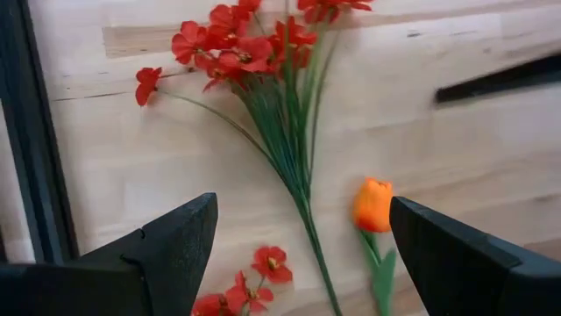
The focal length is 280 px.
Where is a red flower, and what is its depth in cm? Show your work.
Pixel: (269, 257)
Endpoints: (272, 247), (272, 282)
Span in the image = 282 − 247 = 35 px
Actual span ≈ 3.1 cm
Depth = focal length × actual span ÷ span in the image = 280 × 3.1 ÷ 35 = 24.8 cm
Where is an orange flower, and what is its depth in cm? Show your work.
Pixel: (372, 200)
Endpoints: (371, 231), (374, 179)
Span in the image = √((374 − 371)² + (231 − 179)²) = 52 px
Actual span ≈ 4.2 cm
Depth = focal length × actual span ÷ span in the image = 280 × 4.2 ÷ 52 = 22.6 cm
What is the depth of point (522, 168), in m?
0.270
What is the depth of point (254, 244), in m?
0.249
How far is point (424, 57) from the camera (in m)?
0.255
